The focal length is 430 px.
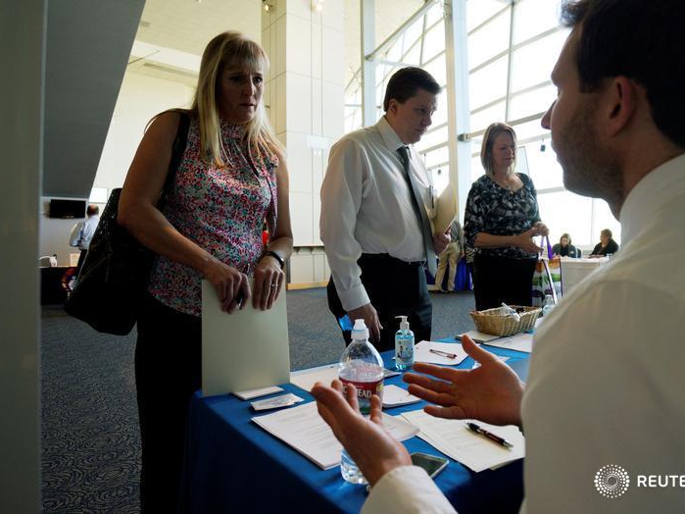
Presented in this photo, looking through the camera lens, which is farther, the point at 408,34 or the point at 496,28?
the point at 408,34

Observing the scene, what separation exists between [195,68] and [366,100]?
22.0 feet

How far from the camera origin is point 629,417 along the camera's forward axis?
0.38 meters

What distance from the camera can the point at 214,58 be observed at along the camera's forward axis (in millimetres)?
1228

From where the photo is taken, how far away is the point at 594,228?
8.62 m

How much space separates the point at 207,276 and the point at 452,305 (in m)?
6.07

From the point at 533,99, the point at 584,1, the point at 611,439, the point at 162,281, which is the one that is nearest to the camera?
the point at 611,439

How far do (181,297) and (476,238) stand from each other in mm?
1756

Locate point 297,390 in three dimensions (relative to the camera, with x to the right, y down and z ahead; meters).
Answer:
(-0.12, 0.36, 1.14)

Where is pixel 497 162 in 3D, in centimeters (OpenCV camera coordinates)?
(89, -54, 247)

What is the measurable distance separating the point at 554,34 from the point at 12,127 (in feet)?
31.0

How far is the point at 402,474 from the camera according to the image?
53 cm

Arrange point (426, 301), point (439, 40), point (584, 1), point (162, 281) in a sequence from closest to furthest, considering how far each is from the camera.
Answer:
point (584, 1), point (162, 281), point (426, 301), point (439, 40)

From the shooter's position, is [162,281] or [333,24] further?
[333,24]

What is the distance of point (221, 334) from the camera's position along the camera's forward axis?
1.07 metres

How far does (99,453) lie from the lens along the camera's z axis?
2108 mm

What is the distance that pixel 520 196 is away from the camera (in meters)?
2.42

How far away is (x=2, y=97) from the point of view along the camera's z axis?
523 mm

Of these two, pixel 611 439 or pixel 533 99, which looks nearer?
pixel 611 439

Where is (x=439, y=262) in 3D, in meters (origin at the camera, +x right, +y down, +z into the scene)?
(1.95, 0.11, 8.63)

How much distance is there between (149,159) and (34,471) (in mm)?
804

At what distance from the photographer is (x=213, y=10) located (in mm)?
9959

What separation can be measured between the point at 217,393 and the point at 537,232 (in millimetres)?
1770
